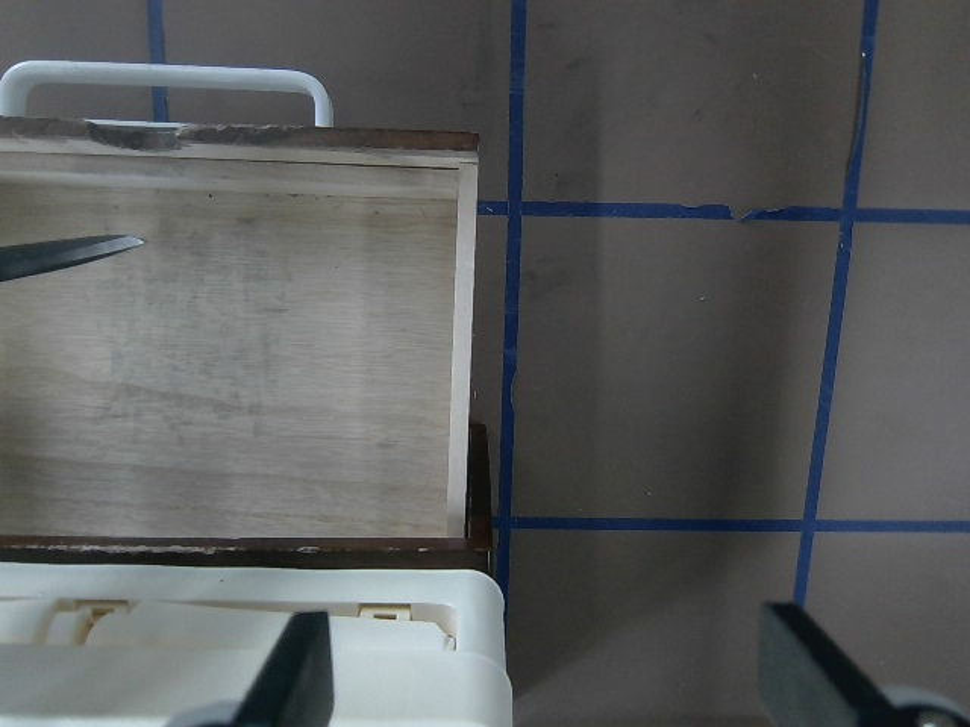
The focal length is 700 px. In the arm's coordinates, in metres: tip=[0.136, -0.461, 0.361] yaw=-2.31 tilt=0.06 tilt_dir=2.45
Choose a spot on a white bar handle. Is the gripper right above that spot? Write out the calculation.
White bar handle: pixel (28, 74)
Spot straight below the gripper: (504, 366)
Error right in the image ≈ -0.238 m
Error up in the image ≈ 0.175 m
Image right, in the arm's axes = (cos(yaw), sin(yaw)) = (cos(-2.31), sin(-2.31)) = (-0.674, -0.739)
Image up, in the arm's axes = (-sin(yaw), cos(yaw)) = (0.739, -0.674)
Move = error right × image right + error up × image up = -0.238 × (-0.674, -0.739) + 0.175 × (0.739, -0.674) = (0.290, 0.058) m
Goal = tip + move = (0.136, -0.461) + (0.290, 0.058) = (0.426, -0.403) m
Length of the move = √(0.290² + 0.058²) = 0.296 m
Lined up (within 0.02 m)? 0.296 ≥ 0.02, so no
